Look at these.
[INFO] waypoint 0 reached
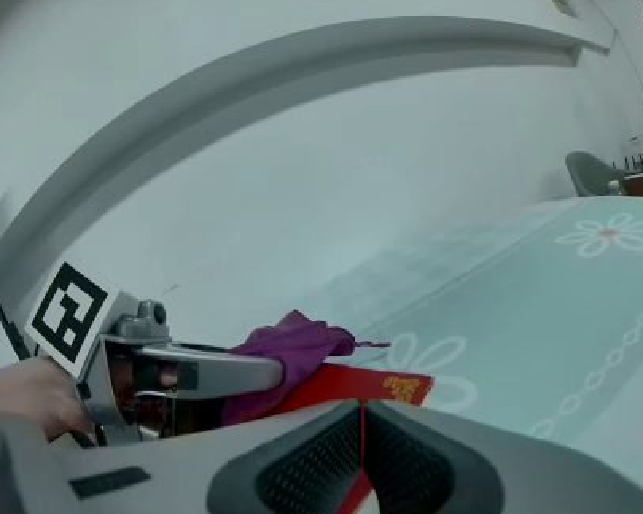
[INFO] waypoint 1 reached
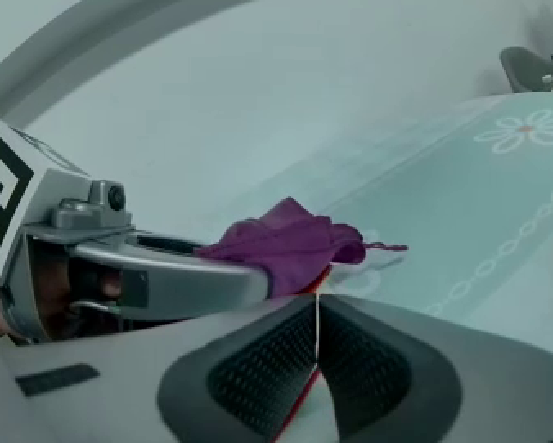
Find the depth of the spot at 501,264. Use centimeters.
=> 14.2
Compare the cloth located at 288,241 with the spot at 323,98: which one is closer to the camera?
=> cloth located at 288,241
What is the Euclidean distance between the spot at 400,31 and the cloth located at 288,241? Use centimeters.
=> 104.4
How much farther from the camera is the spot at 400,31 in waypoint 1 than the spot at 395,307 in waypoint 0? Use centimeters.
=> 34.7
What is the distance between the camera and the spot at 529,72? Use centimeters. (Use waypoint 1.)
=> 56.5
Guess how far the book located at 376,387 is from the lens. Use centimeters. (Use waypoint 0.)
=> 14.6
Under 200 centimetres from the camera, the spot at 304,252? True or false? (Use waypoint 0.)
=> true
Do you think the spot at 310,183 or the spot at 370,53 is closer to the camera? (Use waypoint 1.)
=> spot at 310,183
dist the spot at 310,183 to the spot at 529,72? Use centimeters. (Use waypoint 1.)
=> 107.2
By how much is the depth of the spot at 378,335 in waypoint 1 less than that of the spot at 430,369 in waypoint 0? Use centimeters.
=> 12.0
